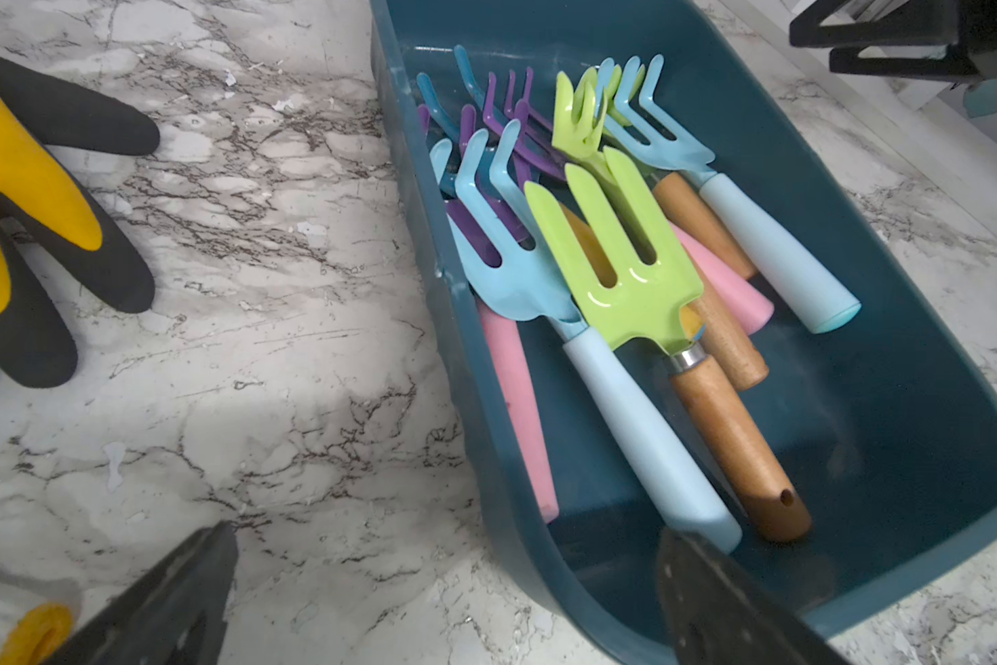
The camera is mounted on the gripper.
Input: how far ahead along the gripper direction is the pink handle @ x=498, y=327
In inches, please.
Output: 4.5 in more.
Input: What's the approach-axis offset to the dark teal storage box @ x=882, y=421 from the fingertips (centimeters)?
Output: Around 11.9 cm to go.
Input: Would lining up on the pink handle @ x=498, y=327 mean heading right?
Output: Yep.
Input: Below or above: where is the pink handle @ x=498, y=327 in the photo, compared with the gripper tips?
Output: The pink handle @ x=498, y=327 appears above the gripper tips in the photo.
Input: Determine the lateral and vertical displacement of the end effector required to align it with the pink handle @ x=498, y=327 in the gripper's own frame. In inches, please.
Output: You'd move 1.0 in right and 0.8 in down.
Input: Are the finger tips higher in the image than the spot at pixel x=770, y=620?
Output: Yep.
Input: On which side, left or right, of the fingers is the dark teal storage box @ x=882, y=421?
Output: Right, judging by the image.
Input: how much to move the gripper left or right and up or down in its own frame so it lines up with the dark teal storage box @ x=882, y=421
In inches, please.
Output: Move 9.0 in right and 3.0 in down.
